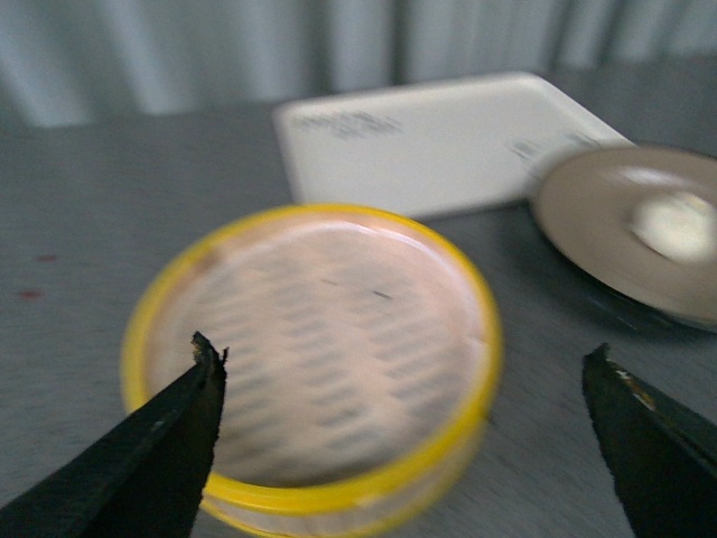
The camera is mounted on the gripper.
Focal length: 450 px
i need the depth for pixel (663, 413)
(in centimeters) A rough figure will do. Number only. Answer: 8
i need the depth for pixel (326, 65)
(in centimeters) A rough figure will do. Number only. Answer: 63
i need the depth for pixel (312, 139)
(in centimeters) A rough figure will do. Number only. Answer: 60
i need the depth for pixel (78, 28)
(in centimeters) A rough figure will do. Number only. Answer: 55
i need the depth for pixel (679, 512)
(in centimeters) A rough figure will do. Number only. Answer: 7
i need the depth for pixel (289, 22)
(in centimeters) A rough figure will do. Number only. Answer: 58
